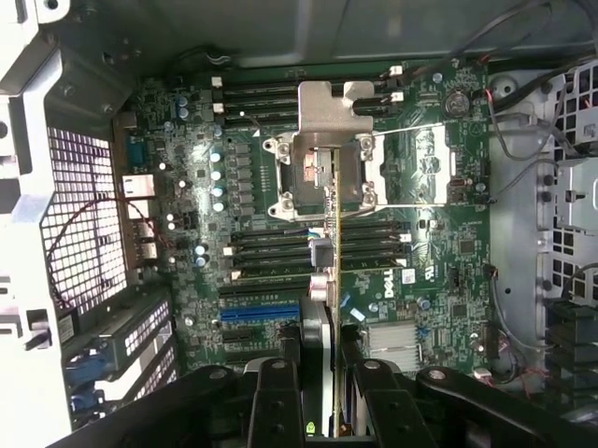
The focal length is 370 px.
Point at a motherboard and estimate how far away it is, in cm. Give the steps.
Pixel: (237, 205)
Endpoints: (138, 222), (488, 216)
Size in the image = sqrt((488 - 138)^2 + (222 - 216)^2) = 350 px
True size ≈ 30.0 cm
Distance from the camera = focal length * true size / size in the image = 370 * 30.0 / 350 = 31.7 cm
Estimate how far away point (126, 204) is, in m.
0.287
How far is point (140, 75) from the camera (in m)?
0.296
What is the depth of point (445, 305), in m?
0.331
